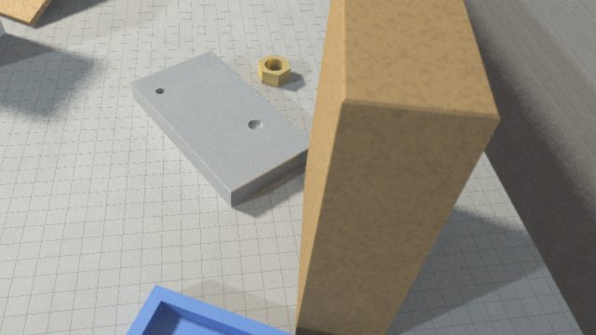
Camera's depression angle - 49 degrees
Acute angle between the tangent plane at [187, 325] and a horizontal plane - 0 degrees
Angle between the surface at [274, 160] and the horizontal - 1 degree
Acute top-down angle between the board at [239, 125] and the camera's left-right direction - 50 degrees
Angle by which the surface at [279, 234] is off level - 0 degrees
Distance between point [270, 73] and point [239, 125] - 5 cm
